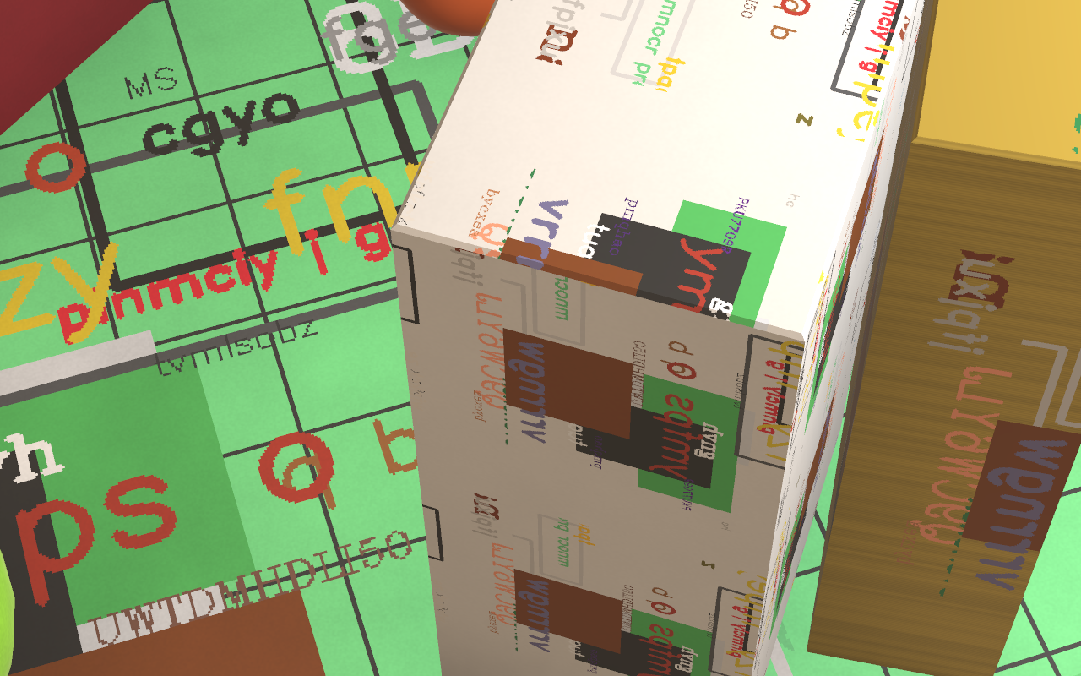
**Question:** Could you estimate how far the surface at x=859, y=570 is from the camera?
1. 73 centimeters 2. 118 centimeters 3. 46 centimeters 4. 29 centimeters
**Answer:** 3

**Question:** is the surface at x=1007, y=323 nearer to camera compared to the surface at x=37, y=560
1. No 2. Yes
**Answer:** 2

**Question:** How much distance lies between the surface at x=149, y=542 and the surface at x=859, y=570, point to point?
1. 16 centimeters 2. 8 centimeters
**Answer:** 1

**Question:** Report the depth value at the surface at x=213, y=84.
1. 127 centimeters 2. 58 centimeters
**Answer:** 2

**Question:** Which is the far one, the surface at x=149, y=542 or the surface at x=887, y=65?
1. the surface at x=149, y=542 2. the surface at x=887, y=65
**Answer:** 1

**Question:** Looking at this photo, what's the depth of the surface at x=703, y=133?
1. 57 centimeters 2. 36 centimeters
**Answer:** 2

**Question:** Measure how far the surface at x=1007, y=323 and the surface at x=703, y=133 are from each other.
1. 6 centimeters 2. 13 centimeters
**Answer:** 1

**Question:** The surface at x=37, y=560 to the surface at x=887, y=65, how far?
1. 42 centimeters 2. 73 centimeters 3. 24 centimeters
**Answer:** 3

